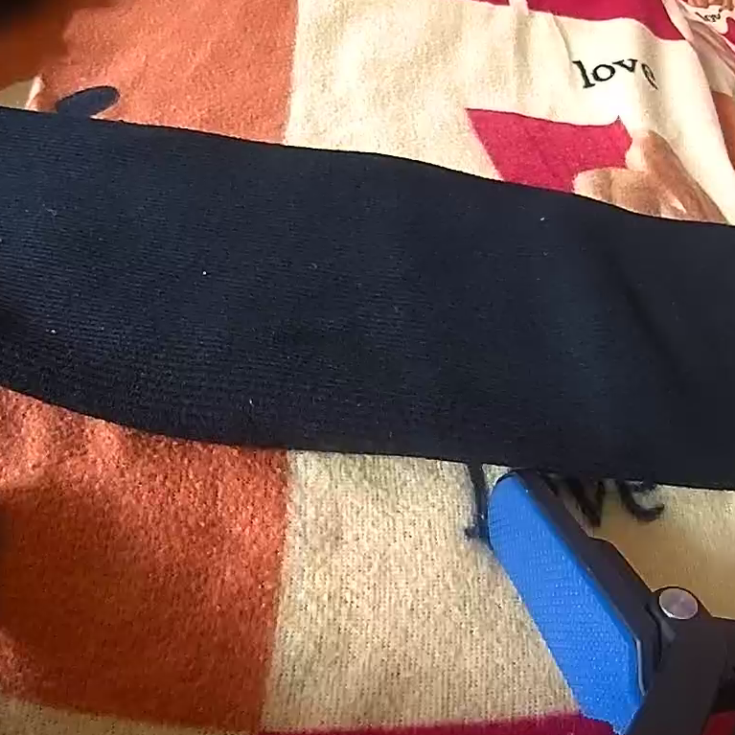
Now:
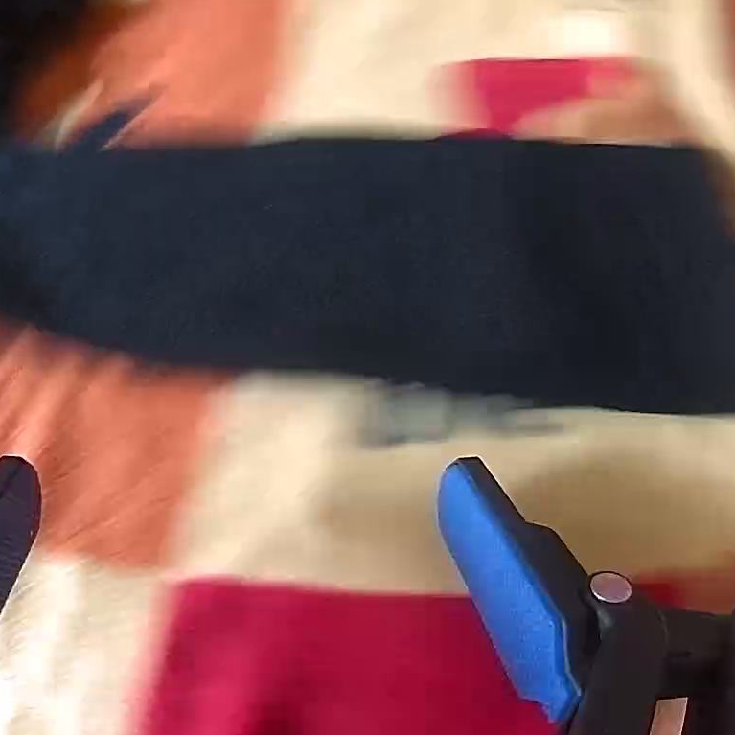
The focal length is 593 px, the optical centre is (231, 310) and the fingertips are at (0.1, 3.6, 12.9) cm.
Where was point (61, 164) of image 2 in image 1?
[25, 143]
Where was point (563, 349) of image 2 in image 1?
[653, 424]
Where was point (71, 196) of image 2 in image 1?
[39, 184]
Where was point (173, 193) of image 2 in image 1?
[186, 200]
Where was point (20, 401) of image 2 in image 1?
out of view
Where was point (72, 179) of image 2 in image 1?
[41, 163]
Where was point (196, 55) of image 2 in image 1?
[176, 54]
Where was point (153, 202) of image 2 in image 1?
[160, 208]
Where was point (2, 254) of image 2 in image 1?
out of view
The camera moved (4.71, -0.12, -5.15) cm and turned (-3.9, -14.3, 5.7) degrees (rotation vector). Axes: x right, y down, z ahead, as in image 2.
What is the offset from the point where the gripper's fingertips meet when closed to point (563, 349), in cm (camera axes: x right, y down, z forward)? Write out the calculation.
In image 1: (653, 424)
Lens distortion: too large to triangulate
Estimated depth ≈ 14.5 cm
Right of the camera ≈ 9.2 cm
Down from the camera ≈ 1.1 cm
From the fingertips = (right, down, depth) - fingertips = (9.2, 1.1, 14.5) - (0.1, 3.6, 12.9) = (9.1, -2.5, 1.6) cm
Between the fingers? no
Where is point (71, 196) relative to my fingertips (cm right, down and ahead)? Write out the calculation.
In image 1: (39, 184)
Lens distortion: small
With the camera's turn undone = (39, 184) rotated by (3.9, 14.3, -5.7) degrees = (178, 160)
Disparity in x = 178 - 71 = 107 px
Pixels from centre = 178 - 231 = -53 px
Depth = (focal length * move right - pixels from centre * move ahead) / disparity = (593 * 4.71 - (-53) * (-5.15)) / 107 = (2793.03 - 272.95) / 107 = 2520.08 / 107 = 23.6 cm
Right of the camera ≈ -6.6 cm
Down from the camera ≈ -4.7 cm
From the fingertips = (right, down, depth) - fingertips = (-6.6, -4.7, 23.6) - (0.1, 3.6, 12.9) = (-6.7, -8.3, 10.7) cm
Between the fingers? no
